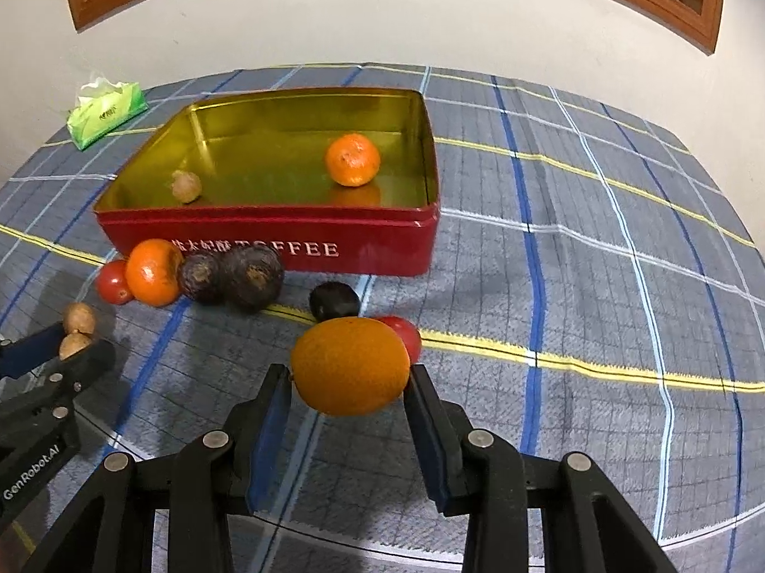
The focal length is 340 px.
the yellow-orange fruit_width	1.5 inches
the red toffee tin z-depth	7.5 inches
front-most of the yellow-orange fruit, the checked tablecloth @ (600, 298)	The yellow-orange fruit
